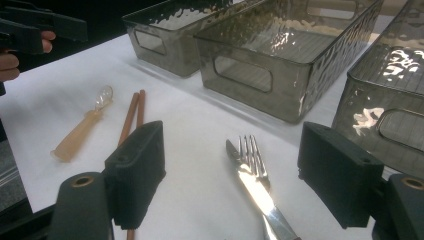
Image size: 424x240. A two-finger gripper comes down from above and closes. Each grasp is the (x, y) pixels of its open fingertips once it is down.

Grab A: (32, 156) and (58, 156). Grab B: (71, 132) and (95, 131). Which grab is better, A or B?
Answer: B

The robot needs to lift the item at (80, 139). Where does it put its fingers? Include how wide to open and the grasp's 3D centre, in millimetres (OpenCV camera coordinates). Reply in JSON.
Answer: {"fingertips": [[59, 139], [100, 134]], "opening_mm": 53, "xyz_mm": [-162, 21, 266]}

